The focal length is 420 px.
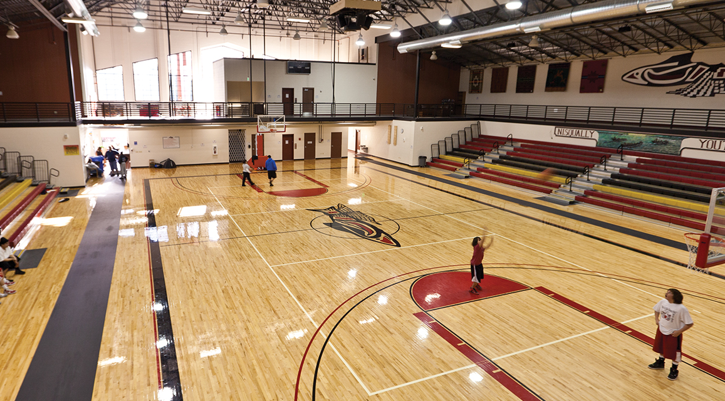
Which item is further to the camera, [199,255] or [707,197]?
[707,197]

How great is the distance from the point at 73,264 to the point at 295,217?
6538 millimetres

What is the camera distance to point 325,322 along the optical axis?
7.65 meters

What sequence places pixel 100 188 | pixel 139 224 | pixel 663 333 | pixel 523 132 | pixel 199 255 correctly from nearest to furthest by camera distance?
pixel 663 333 < pixel 199 255 < pixel 139 224 < pixel 100 188 < pixel 523 132

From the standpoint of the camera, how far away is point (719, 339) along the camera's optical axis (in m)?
7.60

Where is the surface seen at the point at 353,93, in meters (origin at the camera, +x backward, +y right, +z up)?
(-28.31, -0.63, 7.21)

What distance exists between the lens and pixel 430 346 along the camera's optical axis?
7.03m

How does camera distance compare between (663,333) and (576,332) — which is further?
(576,332)

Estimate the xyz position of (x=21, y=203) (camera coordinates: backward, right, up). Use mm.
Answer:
(-13553, -11249, -92)

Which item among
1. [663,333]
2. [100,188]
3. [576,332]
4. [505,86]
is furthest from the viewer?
[505,86]

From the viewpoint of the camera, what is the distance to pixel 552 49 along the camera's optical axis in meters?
24.2

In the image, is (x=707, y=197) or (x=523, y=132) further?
(x=523, y=132)

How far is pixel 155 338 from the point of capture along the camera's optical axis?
6923 millimetres

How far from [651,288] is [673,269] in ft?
6.14

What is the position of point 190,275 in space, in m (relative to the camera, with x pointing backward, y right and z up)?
(-9.50, -3.91, -1.70)

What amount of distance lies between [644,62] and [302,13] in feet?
62.6

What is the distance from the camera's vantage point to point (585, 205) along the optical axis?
17504mm

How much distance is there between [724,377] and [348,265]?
22.7ft

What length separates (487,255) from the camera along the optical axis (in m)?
11.4

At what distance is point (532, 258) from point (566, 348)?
4.36 m

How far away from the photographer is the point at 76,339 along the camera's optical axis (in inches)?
267

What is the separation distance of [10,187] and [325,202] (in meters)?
11.4

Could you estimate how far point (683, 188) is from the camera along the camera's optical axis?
16183mm
